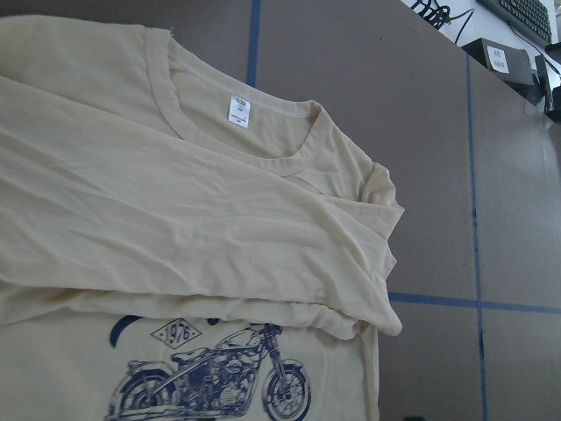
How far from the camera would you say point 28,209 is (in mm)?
247

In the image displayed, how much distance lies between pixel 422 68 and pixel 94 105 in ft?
1.478

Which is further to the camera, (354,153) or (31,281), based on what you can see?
(354,153)

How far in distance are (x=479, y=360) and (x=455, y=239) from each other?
16.7 centimetres

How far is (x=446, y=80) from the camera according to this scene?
606mm

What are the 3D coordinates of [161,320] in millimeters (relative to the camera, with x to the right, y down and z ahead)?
(-86, 78, 294)

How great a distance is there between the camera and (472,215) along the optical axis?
59.7cm

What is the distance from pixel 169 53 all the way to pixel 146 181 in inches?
4.42

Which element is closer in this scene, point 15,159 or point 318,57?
point 15,159

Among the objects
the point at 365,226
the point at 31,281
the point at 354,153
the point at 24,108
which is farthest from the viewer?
the point at 354,153

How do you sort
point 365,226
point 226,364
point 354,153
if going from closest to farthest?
point 226,364
point 365,226
point 354,153

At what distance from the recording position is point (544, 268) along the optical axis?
0.732 m

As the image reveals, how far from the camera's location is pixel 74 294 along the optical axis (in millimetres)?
255

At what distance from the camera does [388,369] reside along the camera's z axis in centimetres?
43.9

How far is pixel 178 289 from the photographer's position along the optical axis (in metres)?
0.291

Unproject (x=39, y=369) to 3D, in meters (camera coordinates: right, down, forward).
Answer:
(-0.145, 0.094, 0.244)

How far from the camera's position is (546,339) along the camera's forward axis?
695 mm

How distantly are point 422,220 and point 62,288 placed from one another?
0.415 meters

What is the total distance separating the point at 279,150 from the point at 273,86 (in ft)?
0.212

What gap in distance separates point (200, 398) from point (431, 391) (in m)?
0.304

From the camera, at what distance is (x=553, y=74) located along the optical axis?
1.171 meters

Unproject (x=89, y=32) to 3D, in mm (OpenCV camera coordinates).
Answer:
(-136, -128, 289)

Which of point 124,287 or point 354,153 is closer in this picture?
point 124,287
